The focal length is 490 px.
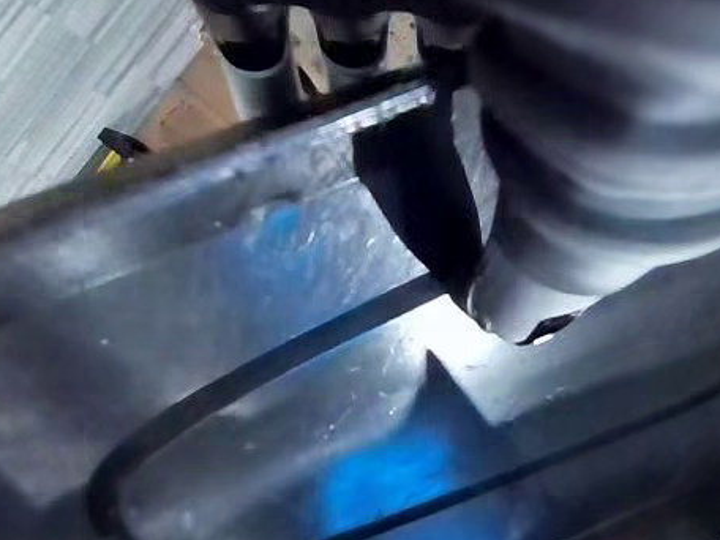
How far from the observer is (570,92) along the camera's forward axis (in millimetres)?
53

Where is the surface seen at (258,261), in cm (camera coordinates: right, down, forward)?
(-2.2, -0.2, 10.8)

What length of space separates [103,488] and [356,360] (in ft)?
0.25

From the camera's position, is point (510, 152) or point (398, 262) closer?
point (510, 152)

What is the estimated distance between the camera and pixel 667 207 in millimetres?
60

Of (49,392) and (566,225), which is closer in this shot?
(566,225)

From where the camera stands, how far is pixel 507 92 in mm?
59

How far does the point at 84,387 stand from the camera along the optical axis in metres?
0.12

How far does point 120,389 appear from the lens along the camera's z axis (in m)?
0.12

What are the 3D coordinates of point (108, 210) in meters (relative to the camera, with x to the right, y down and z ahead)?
(-0.045, -0.010, 0.094)

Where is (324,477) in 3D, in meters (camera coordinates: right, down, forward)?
(-0.011, 0.066, 0.155)

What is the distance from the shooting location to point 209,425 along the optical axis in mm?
137

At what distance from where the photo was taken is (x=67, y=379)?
0.381ft

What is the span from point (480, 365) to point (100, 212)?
0.336 ft

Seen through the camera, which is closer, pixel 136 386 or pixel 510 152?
pixel 510 152

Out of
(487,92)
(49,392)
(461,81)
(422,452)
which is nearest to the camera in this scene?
(487,92)

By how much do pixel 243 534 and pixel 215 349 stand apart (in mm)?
72

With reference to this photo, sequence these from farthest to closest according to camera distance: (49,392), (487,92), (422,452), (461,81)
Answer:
(422,452)
(49,392)
(461,81)
(487,92)

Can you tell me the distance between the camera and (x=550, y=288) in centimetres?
8.0

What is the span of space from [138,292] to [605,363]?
5.59 inches

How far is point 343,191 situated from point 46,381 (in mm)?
79

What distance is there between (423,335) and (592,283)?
58mm

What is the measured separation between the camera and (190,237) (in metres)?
0.10
